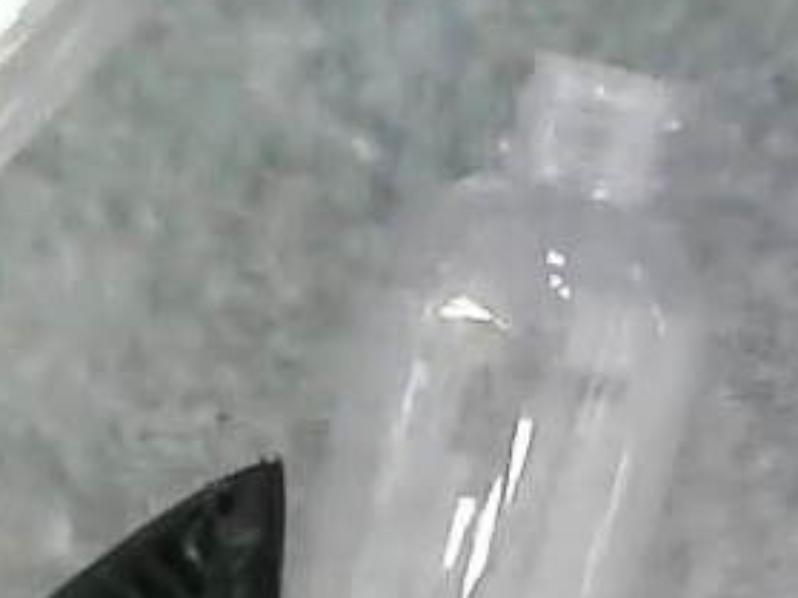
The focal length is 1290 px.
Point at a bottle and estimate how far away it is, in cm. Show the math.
Pixel: (521, 367)
Opposite edges: (326, 467), (641, 551)
Span in pixels = sqrt((641 - 326)**2 + (551 - 467)**2) = 326 px
True span ~ 4.8 cm
Depth = focal length * true span / span in pixels = 1290 * 4.8 / 326 = 19.0 cm
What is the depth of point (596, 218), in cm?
17.4
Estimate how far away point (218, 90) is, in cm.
16.5
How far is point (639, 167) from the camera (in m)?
0.173
